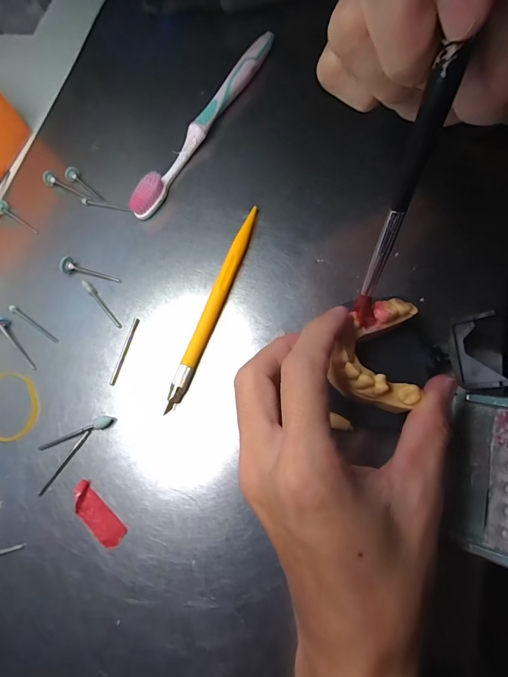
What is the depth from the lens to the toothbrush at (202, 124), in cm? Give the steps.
Edges: (267, 32), (134, 216)
Real size parallel to the image plane ≈ 16.8 cm
Size in the image = √((267 − 134)² + (216 − 32)²) = 227 px
Focal length ≈ 330 px
Distance from the camera = focal length × real size / size in the image = 330 × 16.8 / 227 = 24.4 cm
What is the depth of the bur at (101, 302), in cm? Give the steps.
Edges: (83, 280), (120, 329)
Real size parallel to the image plane ≈ 4.0 cm
Size in the image = √((120 − 83)² + (329 − 280)²) = 61 px
Distance from the camera = focal length × real size / size in the image = 330 × 4.0 / 61 = 21.6 cm
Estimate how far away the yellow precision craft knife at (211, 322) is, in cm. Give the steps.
Edges: (257, 207), (167, 413)
Real size parallel to the image plane ≈ 13.9 cm
Size in the image = √((257 − 167)² + (413 − 207)²) = 225 px
Distance from the camera = focal length × real size / size in the image = 330 × 13.9 / 225 = 20.4 cm
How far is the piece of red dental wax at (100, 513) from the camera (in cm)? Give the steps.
Edges: (75, 487), (120, 543)
Real size parallel to the image plane ≈ 3.9 cm
Size in the image = √((120 − 75)² + (543 − 487)²) = 72 px
Distance from the camera = focal length × real size / size in the image = 330 × 3.9 / 72 = 17.9 cm
